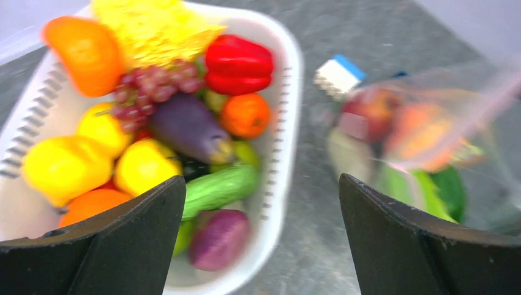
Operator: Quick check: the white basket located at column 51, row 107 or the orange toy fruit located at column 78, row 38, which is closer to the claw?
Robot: The orange toy fruit is the closer one.
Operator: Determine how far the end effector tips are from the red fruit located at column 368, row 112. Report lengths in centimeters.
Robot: About 22.4cm from the red fruit located at column 368, row 112.
